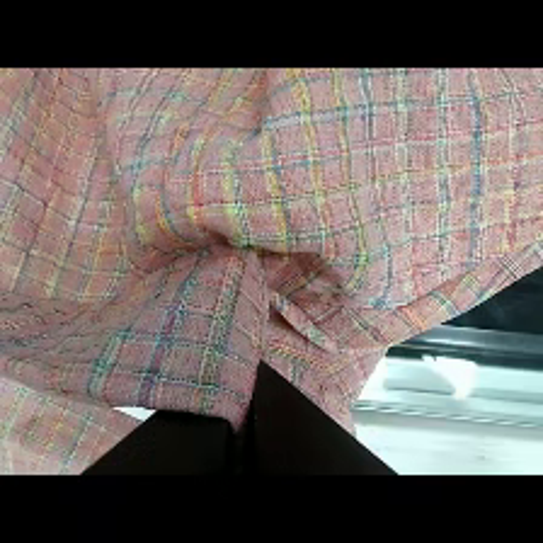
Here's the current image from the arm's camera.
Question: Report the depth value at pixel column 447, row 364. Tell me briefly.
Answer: About 33.4 centimetres.

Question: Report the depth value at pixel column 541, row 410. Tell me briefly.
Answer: About 33.9 centimetres.

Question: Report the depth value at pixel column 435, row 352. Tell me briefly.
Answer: About 33.2 centimetres.

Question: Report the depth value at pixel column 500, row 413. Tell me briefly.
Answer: About 34.3 centimetres.

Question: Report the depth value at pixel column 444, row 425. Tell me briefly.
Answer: About 34.9 centimetres.

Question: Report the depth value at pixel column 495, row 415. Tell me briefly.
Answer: About 34.3 centimetres.

